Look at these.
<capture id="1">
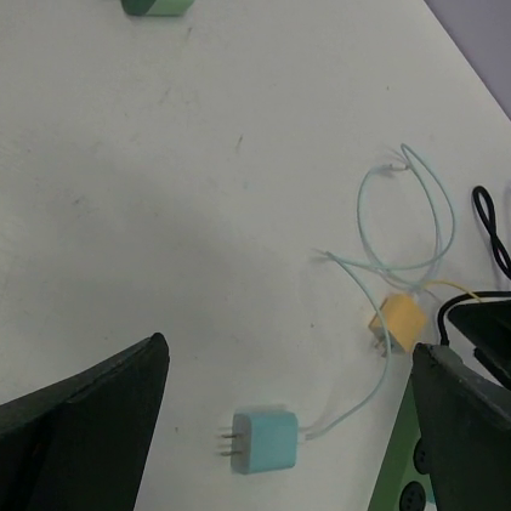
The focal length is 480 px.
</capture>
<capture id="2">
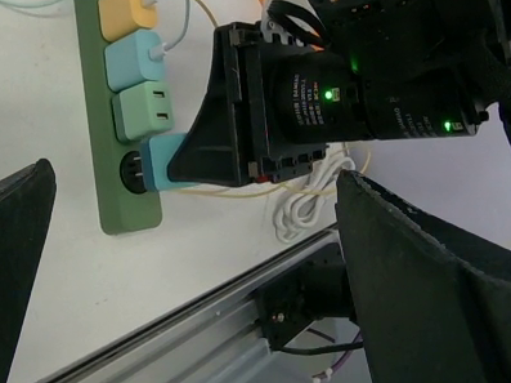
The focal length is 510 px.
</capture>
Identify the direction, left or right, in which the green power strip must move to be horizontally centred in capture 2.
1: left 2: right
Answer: 2
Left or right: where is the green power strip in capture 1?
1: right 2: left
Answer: 1
